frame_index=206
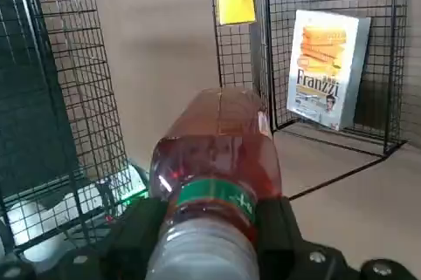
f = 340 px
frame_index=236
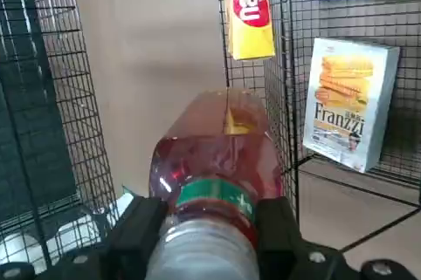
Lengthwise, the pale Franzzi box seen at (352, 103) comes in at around 6.2 inches.
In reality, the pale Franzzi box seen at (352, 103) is 4.0 inches wide.
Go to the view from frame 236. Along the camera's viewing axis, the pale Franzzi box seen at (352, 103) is 16.3 inches out.
